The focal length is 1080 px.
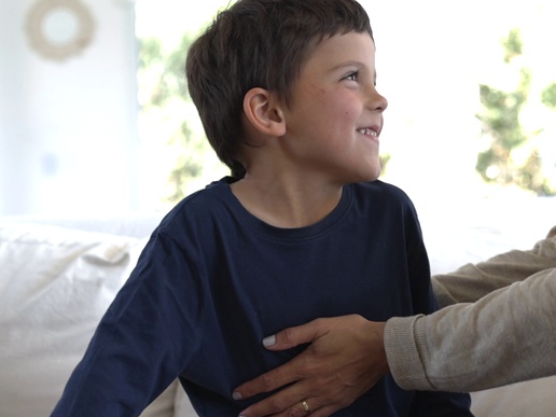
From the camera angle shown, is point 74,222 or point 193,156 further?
point 193,156

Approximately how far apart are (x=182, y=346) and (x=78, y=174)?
4989 mm

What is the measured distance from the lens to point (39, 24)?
20.2 ft

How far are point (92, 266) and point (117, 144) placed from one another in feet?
14.5

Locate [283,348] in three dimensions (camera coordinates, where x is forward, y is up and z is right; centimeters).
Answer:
(130, -17, 1)

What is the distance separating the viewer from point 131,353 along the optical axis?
3.96 feet

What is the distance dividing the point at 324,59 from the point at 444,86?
492cm

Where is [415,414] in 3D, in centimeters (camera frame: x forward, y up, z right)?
(146, -28, 19)

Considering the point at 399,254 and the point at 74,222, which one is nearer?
the point at 399,254

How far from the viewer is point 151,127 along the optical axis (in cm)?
628

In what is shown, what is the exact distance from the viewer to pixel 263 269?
4.39ft

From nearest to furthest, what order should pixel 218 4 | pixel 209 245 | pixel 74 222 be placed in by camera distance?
pixel 209 245
pixel 74 222
pixel 218 4

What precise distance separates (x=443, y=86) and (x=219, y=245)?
16.5 ft

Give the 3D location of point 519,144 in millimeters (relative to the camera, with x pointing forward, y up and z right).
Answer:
(6281, 374, 1429)

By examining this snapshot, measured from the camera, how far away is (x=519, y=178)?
6.25 m

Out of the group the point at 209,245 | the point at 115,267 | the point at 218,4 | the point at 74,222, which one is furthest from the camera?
the point at 218,4

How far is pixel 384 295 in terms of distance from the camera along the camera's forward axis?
1387mm

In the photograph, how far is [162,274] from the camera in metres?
1.27

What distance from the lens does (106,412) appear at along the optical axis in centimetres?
116

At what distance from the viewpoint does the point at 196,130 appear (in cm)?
628

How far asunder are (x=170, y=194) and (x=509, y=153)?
200 cm

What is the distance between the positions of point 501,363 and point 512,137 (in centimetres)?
532

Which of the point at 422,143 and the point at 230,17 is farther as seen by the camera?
the point at 422,143
